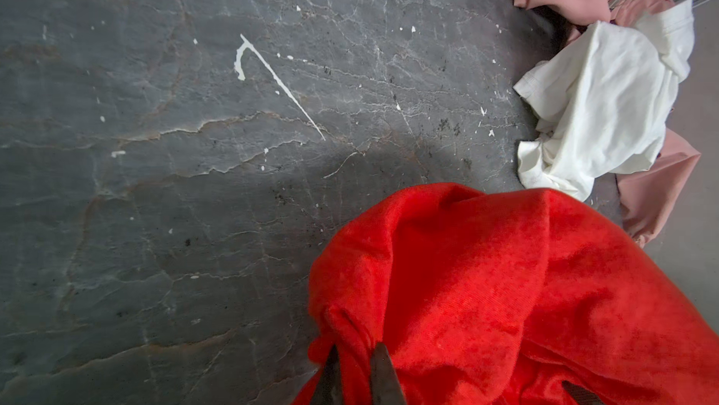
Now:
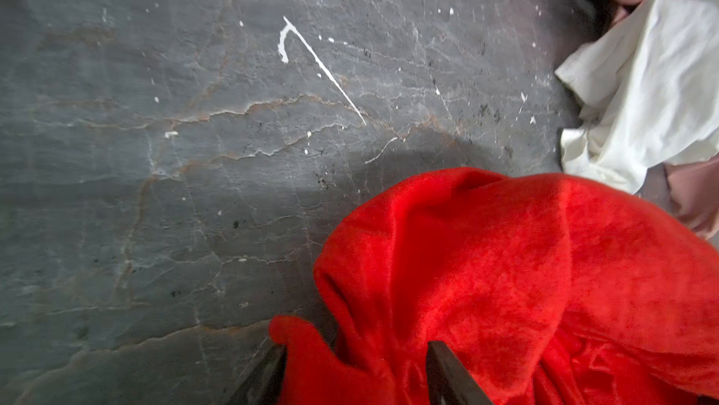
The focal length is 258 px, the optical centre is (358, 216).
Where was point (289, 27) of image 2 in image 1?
[246, 45]
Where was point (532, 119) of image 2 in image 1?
[491, 132]
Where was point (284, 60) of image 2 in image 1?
[241, 78]
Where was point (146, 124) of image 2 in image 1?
[91, 144]
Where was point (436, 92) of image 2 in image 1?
[397, 107]
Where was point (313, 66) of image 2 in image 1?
[271, 84]
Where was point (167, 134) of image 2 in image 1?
[114, 154]
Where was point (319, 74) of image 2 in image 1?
[277, 91]
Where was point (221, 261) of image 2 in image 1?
[171, 279]
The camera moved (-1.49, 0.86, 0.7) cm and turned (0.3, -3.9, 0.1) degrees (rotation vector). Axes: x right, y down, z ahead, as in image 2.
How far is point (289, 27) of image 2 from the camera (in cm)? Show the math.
Same point in image 1: (246, 45)
Lens distortion: small, but non-square pixels can throw off triangulation
Estimated depth ~ 14.4 cm
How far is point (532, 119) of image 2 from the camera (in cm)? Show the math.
Same point in image 1: (491, 132)
Lens distortion: small, but non-square pixels can throw off triangulation
Estimated depth ~ 26.9 cm
